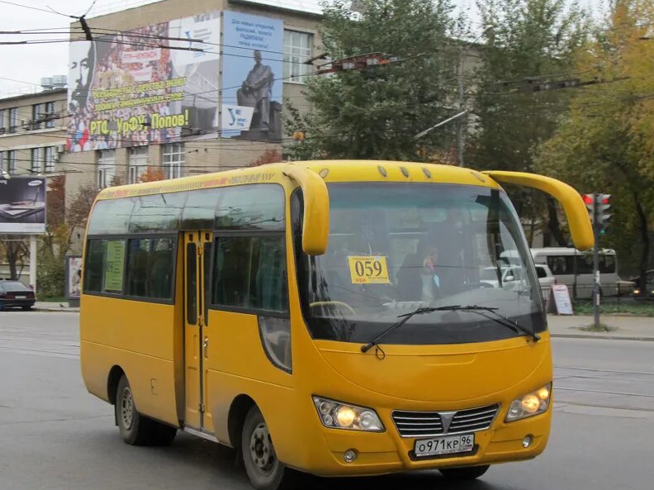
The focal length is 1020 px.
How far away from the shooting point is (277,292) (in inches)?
288

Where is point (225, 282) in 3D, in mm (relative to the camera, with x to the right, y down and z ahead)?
(-822, 299, 8206)

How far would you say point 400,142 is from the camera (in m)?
42.4

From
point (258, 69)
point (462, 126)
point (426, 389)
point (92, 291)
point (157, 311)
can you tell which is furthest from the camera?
point (258, 69)

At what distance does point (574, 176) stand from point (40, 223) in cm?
3072

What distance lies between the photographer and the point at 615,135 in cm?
3860

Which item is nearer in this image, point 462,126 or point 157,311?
point 157,311

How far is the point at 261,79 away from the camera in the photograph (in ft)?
203

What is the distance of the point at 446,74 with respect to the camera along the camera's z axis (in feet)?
144

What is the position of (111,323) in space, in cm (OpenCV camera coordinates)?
(-221, 81, 1045)

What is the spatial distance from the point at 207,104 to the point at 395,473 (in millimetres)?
53992

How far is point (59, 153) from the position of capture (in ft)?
244

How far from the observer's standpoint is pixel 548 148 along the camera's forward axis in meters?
41.6

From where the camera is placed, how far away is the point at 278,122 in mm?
61968

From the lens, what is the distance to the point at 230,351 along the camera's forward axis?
311 inches

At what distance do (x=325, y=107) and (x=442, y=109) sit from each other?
4938 millimetres

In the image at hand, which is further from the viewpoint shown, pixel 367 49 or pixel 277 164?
pixel 367 49

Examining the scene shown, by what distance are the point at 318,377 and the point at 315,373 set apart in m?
0.03

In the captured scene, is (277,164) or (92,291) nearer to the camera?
(277,164)

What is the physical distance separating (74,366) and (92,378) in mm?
7318

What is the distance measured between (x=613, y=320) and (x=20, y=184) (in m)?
36.4

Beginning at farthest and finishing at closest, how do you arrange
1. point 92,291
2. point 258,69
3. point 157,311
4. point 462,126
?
1. point 258,69
2. point 462,126
3. point 92,291
4. point 157,311

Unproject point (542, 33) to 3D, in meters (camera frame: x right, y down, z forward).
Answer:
(10.32, -10.10, 48.96)
